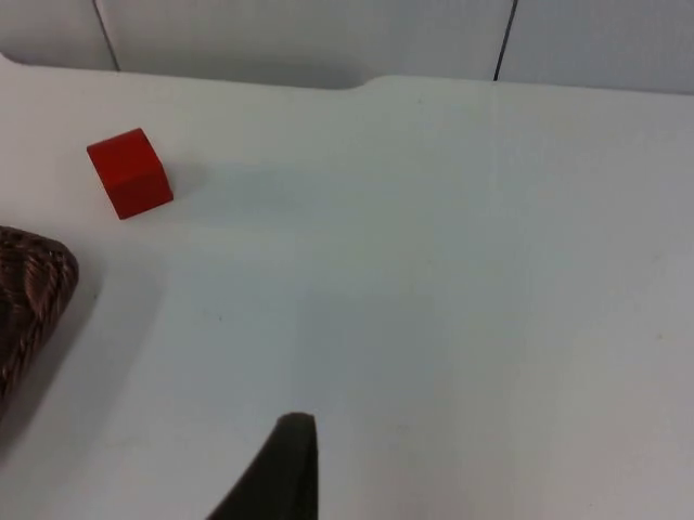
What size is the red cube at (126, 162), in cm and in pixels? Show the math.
Real size ≈ 6.6 cm
Edges: (114, 136), (148, 209)
Size in the image = √((148 − 114)² + (209 − 136)²) = 81 px
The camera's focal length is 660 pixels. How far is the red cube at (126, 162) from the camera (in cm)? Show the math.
Distance = focal length × real size ÷ size in the image = 660 × 6.6 ÷ 81 = 53.8 cm
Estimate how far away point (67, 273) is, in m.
0.47
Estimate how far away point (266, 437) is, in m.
0.48
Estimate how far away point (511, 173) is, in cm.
61.1
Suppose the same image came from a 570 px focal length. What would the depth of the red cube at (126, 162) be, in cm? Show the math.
Distance = focal length × real size ÷ size in the image = 570 × 6.6 ÷ 81 = 46.4 cm
